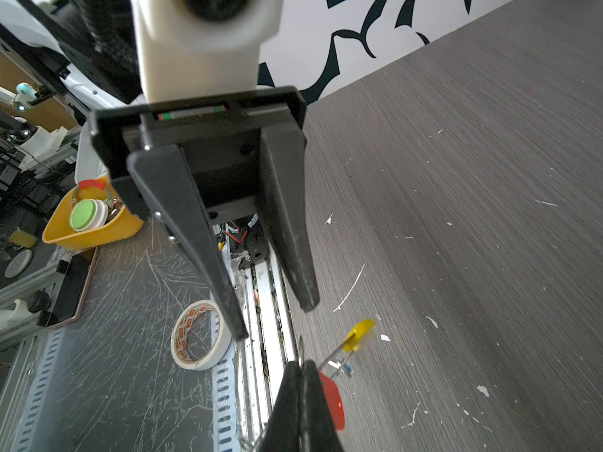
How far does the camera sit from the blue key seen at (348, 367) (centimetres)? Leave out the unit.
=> 31.6
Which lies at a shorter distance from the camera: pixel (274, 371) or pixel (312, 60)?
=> pixel (274, 371)
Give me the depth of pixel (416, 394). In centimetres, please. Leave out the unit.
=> 28.2
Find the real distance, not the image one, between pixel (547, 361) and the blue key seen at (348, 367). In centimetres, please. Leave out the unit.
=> 20.6
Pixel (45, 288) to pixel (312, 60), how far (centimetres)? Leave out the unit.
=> 79.1
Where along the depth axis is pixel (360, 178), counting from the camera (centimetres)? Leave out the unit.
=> 45.6
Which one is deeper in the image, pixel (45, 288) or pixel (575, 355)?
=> pixel (45, 288)
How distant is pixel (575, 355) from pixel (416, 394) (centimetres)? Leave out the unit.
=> 16.0
